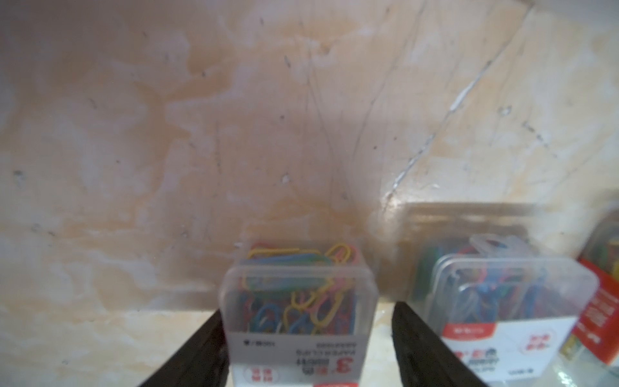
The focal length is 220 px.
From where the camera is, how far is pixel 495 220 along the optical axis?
0.293 feet

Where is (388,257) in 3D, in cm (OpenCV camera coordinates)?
(3.3, 2.7, 9.4)

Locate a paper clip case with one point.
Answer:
[298, 301]

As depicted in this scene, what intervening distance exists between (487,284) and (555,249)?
0.168ft

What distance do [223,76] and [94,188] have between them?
6.2cm

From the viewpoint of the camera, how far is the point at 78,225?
83mm

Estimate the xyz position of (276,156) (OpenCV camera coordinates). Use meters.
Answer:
(-0.013, -0.011, 0.076)

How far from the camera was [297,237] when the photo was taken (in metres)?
0.09

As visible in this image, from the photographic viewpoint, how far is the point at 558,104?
2.86 inches

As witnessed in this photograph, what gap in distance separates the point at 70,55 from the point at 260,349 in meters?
0.10

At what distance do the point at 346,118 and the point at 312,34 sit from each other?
25mm

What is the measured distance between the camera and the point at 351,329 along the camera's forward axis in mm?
76

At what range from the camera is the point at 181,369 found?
61 mm

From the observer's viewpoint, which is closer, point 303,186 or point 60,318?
point 303,186

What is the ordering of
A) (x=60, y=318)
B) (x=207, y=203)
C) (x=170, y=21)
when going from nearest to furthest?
(x=170, y=21) → (x=207, y=203) → (x=60, y=318)

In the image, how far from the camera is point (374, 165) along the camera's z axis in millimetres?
79

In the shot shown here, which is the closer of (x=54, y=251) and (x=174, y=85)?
(x=174, y=85)

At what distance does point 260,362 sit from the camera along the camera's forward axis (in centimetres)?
7.9
